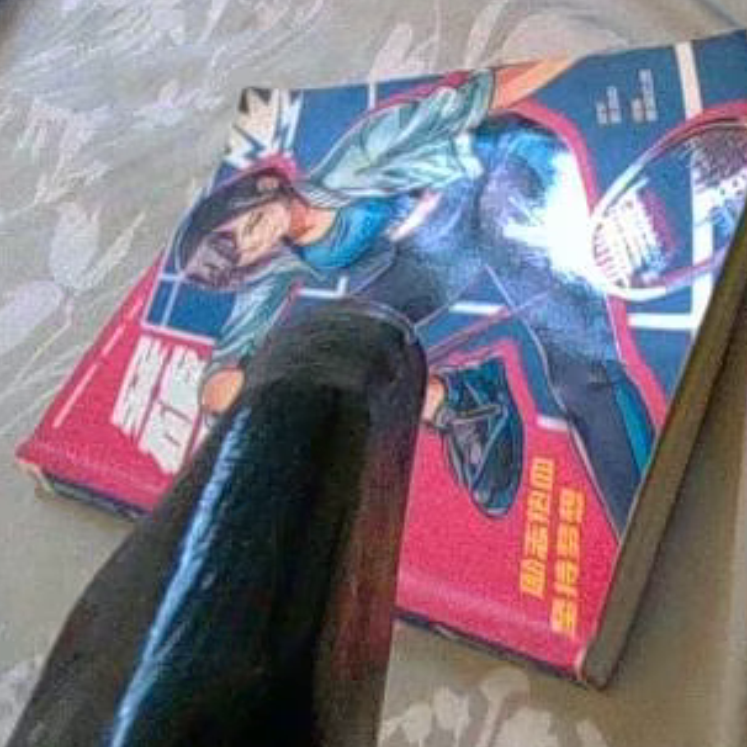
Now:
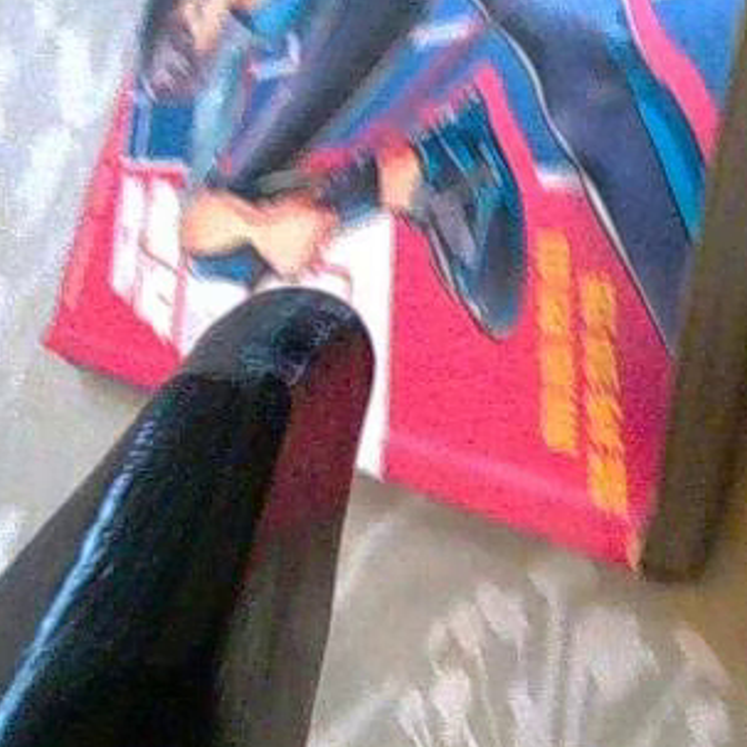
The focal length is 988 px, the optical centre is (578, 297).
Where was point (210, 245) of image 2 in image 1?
hidden
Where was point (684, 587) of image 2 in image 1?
[595, 696]
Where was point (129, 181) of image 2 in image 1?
[145, 339]
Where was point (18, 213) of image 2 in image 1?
out of view
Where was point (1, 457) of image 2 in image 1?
out of view
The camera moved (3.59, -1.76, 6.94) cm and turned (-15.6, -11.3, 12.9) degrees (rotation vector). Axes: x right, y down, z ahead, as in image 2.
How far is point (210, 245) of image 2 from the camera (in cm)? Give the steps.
Same point in image 1: hidden, so can't triangulate
Depth by eye: about 19.7 cm
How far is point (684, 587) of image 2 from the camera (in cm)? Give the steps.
Same point in image 1: (595, 696)
Lens distortion: small
Corrected for the turn = (595, 696) rotated by (15.6, 11.3, -12.9) degrees = (842, 382)
Shift in y = 382 - 587 = -205 px
Pixels from centre = 382 - 297 = 85 px
Depth = (focal length * move down - pixels from centre * move ahead) / shift = (988 * (-1.76) - 85 * 6.94) / (-205) = (-1738.88 - 589.9) / (-205) = -2328.78 / (-205) = 11.4 cm
